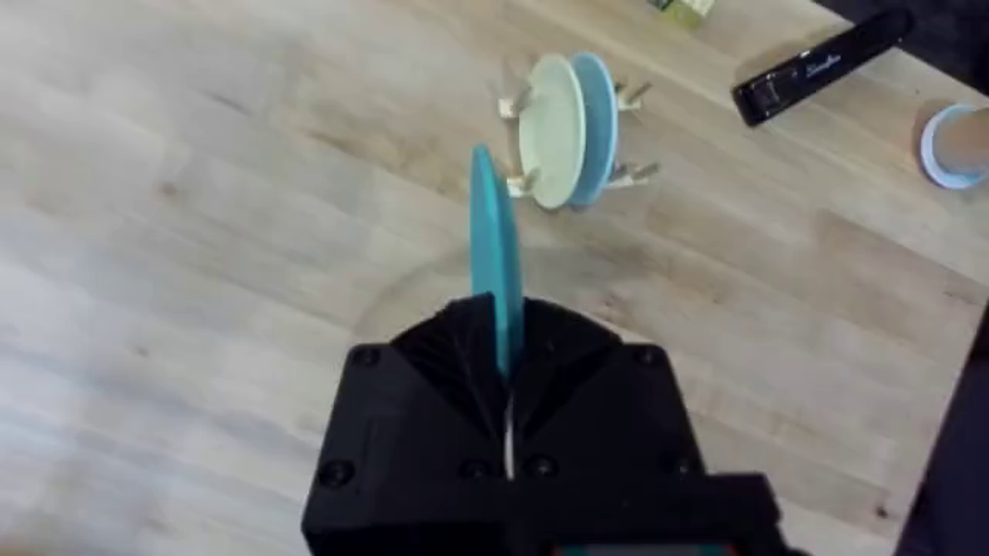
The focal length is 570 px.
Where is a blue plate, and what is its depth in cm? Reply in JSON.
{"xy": [592, 71], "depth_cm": 40.6}
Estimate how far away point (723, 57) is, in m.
0.525
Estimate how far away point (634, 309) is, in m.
0.511
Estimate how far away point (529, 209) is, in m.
0.495
